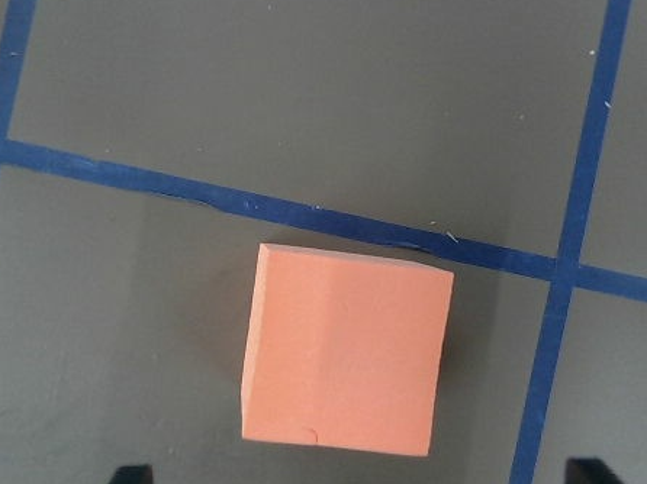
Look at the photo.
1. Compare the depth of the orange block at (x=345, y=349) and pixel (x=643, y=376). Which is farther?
pixel (x=643, y=376)
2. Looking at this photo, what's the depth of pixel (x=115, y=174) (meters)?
about 0.260 m
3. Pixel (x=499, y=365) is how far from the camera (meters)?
about 0.280 m
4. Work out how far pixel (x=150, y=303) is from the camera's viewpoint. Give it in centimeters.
about 26.3 cm
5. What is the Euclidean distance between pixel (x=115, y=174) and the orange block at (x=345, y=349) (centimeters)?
about 11.7 cm
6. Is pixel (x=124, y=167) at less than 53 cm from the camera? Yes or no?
yes
